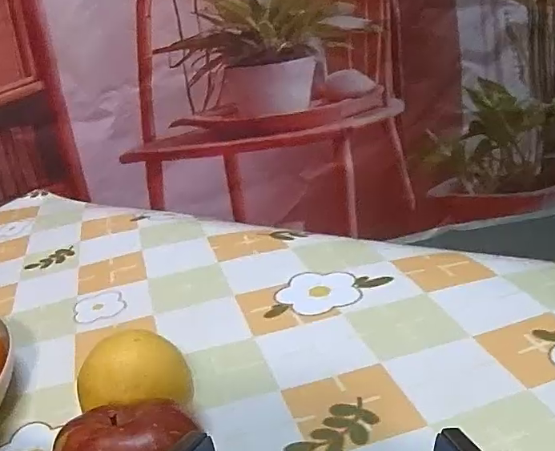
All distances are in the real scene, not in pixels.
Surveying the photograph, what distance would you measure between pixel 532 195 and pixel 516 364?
89.1 cm

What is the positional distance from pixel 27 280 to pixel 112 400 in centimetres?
26.7

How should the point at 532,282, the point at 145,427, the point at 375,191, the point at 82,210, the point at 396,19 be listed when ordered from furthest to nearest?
the point at 375,191, the point at 396,19, the point at 82,210, the point at 532,282, the point at 145,427

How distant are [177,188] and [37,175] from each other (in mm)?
226

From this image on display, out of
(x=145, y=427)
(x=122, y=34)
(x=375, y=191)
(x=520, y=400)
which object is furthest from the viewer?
(x=375, y=191)

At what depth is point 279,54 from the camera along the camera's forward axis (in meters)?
0.897

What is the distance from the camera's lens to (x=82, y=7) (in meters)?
0.803

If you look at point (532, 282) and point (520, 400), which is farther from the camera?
point (532, 282)

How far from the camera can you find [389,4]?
0.901m

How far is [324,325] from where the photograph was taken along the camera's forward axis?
34.7cm

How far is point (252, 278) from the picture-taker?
0.413 m

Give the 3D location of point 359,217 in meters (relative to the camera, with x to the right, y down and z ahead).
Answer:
(0.142, -0.015, 1.027)

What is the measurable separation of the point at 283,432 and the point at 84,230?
0.352m

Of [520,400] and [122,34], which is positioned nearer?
[520,400]

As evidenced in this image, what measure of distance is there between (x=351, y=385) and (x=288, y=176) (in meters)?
0.700

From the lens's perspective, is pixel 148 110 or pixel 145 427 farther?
pixel 148 110

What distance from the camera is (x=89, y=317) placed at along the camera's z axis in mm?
397

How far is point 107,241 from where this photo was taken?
516mm

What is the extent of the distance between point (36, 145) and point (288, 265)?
594 millimetres

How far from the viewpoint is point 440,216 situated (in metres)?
1.062

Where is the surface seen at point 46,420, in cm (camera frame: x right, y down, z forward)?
(-12.9, 10.3, 29.9)

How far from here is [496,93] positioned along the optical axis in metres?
0.994

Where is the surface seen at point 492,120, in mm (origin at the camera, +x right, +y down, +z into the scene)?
(380, -195, 1011)
